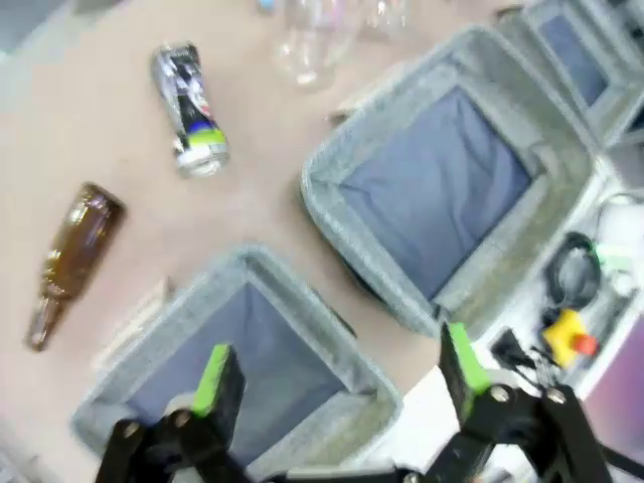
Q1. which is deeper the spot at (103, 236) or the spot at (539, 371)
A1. The spot at (539, 371)

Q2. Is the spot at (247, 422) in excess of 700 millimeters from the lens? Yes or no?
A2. No

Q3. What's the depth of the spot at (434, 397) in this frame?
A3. 561 millimeters

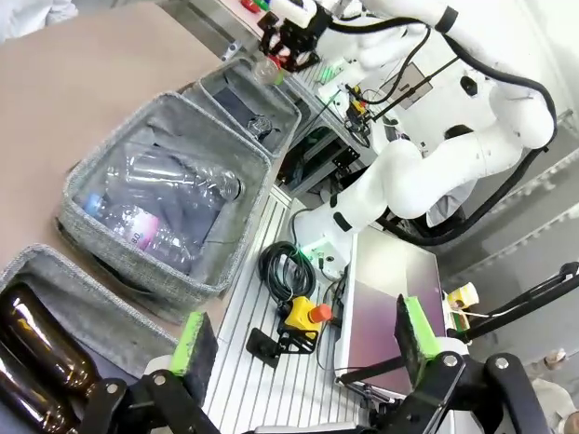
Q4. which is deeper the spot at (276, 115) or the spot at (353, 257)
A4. The spot at (353, 257)

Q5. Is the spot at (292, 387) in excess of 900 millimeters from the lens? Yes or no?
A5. No

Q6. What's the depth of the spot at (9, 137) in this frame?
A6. 341 millimeters

